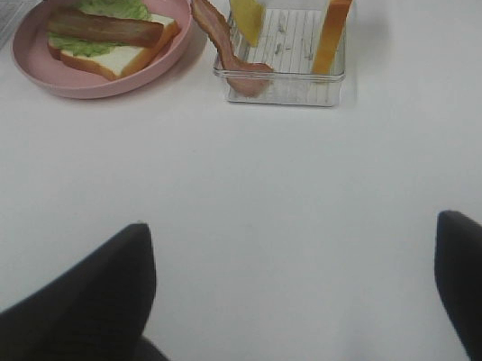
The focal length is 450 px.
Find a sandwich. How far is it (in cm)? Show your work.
Location: (104, 35)
Edge pixels: (51, 14), (159, 50)
Span in the image = √((159 − 51)² + (50 − 14)²) = 114 px
Actual span ≈ 13.8 cm
Depth = focal length × actual span ÷ span in the image = 450 × 13.8 ÷ 114 = 54.5 cm
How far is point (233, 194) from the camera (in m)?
0.410
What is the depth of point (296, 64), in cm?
52.1
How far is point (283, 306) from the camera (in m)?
0.344
